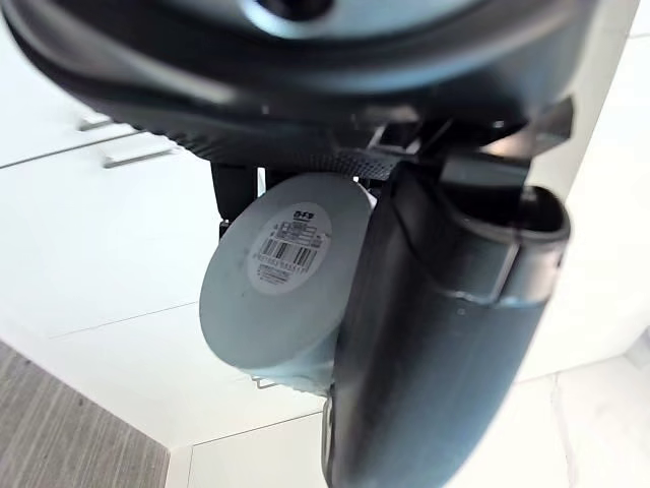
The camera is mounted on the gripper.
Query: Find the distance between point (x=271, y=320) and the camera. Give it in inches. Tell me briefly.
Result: Point (x=271, y=320) sits 3.8 inches from the camera.
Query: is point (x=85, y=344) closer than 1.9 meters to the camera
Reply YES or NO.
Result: YES.
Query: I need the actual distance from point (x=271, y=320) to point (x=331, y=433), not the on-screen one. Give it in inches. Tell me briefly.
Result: Point (x=271, y=320) and point (x=331, y=433) sit about 1.4 inches from each other.
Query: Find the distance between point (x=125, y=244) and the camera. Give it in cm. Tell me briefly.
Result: The camera is separated from point (x=125, y=244) by 66.4 centimeters.
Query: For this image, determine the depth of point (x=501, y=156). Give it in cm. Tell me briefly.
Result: Looking through the camera, point (x=501, y=156) is about 5.6 centimeters away.
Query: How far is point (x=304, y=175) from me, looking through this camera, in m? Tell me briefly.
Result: Seen from the camera, point (x=304, y=175) lies at a depth of 0.123 meters.
